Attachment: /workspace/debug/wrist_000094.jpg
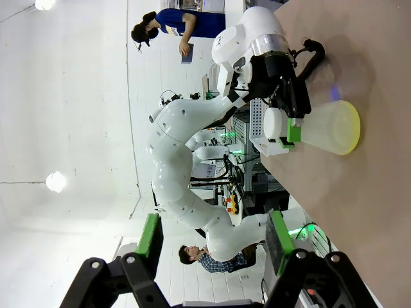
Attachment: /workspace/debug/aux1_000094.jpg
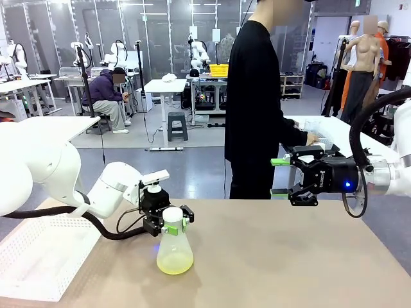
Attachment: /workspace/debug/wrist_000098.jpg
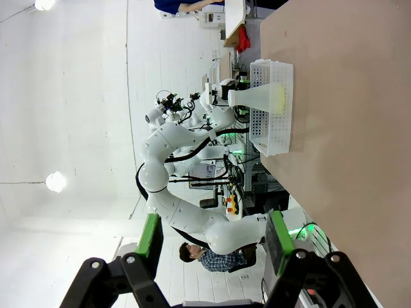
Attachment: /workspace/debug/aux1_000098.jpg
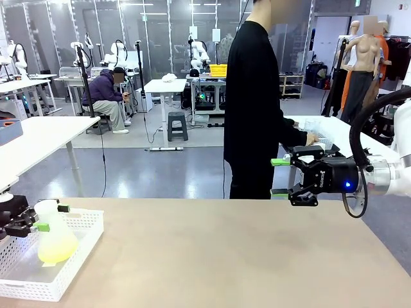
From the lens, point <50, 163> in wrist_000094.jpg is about 3.81 metres away.
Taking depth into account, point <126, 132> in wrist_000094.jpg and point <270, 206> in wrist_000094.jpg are 2.81 metres apart.
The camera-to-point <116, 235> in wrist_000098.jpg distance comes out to 3.36 metres.
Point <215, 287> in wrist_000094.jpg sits 2.52 metres from the camera.
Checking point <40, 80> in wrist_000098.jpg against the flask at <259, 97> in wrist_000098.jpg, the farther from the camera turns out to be point <40, 80> in wrist_000098.jpg.
